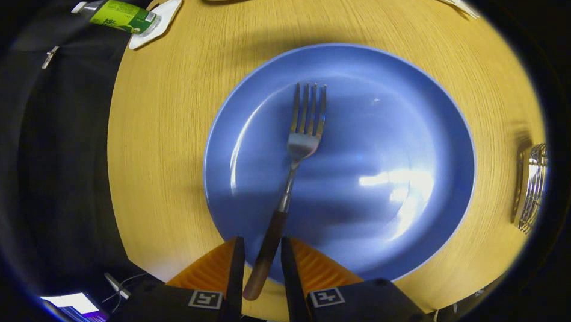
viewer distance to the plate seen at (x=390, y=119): 13 cm
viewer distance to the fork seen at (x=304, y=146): 14 cm
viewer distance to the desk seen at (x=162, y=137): 20 cm
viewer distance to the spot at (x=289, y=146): 14 cm
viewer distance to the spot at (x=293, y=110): 14 cm
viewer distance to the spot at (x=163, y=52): 21 cm
